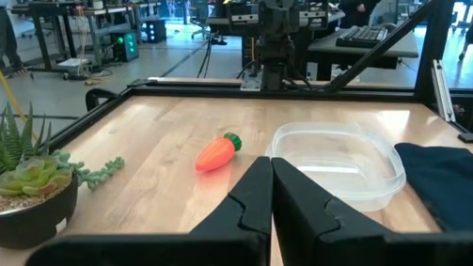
- After a vertical flip of this frame, where would the potted plant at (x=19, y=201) appear: right or left?
= left
- To separate the carrot from the potted plant by inserting the gripper between them, on which side of the carrot does it enter in the image, right or left?
= left
- Cropping slivers off the image's lower edge, which object is lost sooner, the carrot or the potted plant?
= the potted plant
